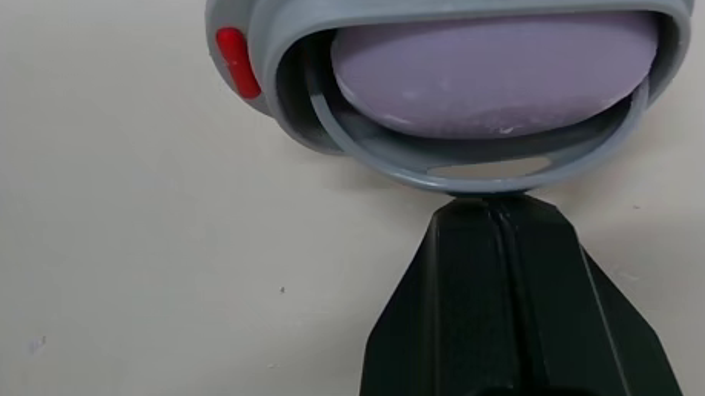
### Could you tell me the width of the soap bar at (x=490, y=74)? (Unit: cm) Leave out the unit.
1.6

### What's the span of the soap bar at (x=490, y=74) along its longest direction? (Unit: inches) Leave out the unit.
1.7

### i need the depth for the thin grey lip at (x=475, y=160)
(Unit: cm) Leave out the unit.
8.6

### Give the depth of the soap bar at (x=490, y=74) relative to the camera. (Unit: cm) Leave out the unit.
7.8

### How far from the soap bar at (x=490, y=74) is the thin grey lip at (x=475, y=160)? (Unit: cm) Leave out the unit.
1.4

